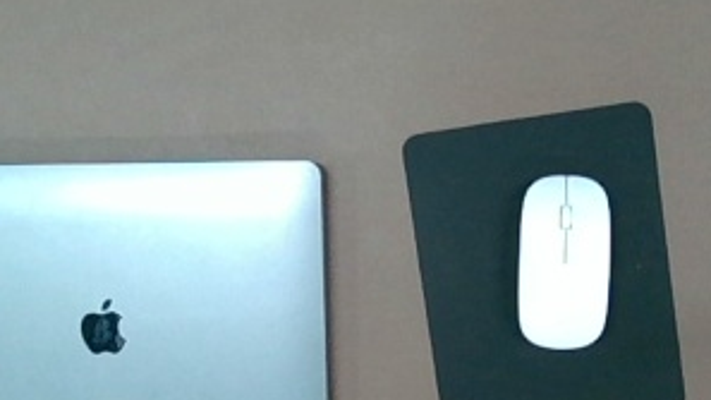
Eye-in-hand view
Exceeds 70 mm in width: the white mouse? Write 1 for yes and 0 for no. 0
